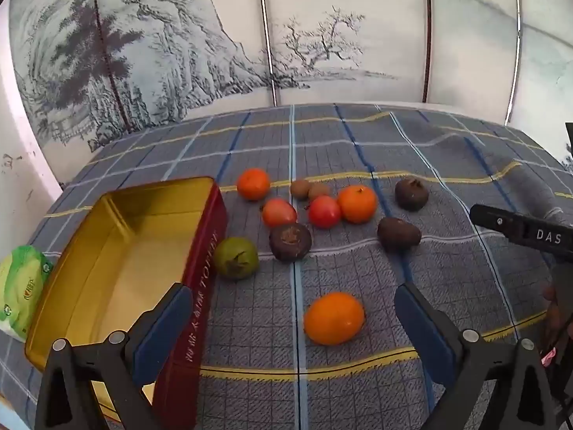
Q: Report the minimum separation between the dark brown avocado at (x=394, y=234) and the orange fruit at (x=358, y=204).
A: 2.1cm.
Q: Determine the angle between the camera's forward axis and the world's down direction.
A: 48 deg.
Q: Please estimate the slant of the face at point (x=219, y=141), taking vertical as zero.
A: 90 deg.
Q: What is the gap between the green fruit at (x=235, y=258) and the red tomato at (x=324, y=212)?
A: 6.3cm.
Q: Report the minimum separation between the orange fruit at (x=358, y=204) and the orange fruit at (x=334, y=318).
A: 9.3cm.
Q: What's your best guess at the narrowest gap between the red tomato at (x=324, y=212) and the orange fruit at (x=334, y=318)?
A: 8.7cm.
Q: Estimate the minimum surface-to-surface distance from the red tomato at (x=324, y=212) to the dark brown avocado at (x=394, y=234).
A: 3.9cm.
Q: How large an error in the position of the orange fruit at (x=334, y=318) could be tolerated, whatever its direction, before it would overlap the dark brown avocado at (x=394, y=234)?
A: 6.9cm.
